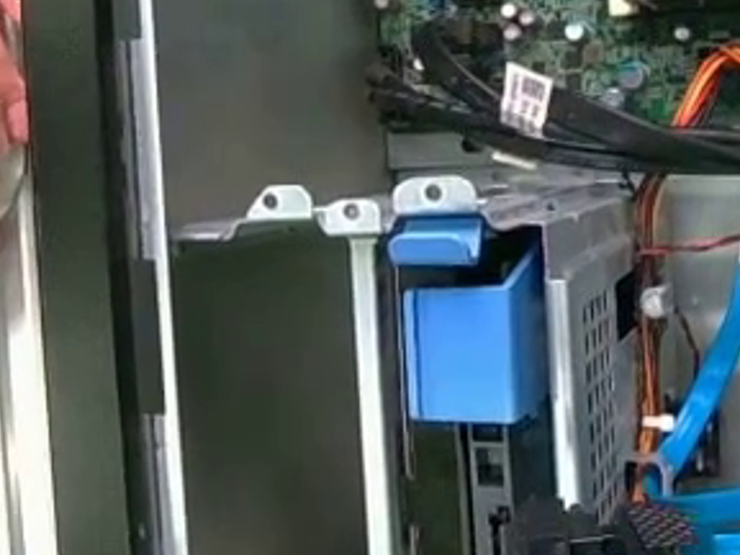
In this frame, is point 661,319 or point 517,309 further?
point 661,319

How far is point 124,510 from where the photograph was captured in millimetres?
219

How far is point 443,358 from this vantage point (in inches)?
7.93

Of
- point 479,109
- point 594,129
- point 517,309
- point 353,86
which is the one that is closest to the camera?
point 517,309

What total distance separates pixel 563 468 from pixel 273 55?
13.5 centimetres

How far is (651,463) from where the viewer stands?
0.260m

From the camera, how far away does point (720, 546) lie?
0.168 meters

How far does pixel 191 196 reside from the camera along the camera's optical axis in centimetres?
22.8

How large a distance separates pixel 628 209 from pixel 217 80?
112 mm

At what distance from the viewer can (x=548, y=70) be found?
32.5cm

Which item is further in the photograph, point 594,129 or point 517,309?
point 594,129

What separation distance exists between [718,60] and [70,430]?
0.187 meters

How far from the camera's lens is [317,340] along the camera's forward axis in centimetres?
31.8

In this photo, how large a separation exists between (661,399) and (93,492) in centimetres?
14.1

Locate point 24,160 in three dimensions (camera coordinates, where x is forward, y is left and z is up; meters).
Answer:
(0.448, 0.142, 0.050)

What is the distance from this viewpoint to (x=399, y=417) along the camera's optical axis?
0.711 ft

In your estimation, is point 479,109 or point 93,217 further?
point 479,109

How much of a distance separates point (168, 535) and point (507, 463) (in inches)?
2.83

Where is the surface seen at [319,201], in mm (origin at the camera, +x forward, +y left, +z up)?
(308, 14, 23)

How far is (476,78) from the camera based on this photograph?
0.893ft

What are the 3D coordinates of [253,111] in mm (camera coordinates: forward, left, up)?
(263, 29, 42)

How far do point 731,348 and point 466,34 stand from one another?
0.413ft

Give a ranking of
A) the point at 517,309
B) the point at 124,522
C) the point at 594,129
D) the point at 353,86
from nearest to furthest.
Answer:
the point at 517,309, the point at 124,522, the point at 594,129, the point at 353,86
